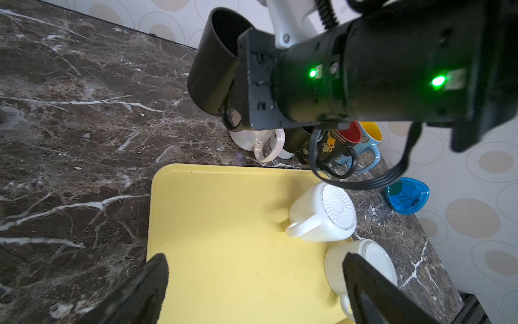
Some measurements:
If a second camera were placed far out along the first camera's view direction, facing back at it, which object would it see as more distant, the tall matte black mug at (214, 63) or the pearly white mug at (259, 142)?
a: the pearly white mug
b: the tall matte black mug
b
Would `dist(the tall matte black mug at (214, 63)) > dist(the pearly white mug at (259, 142))` evaluate to true, with dist measured from the camera?
a: no
b: yes
a
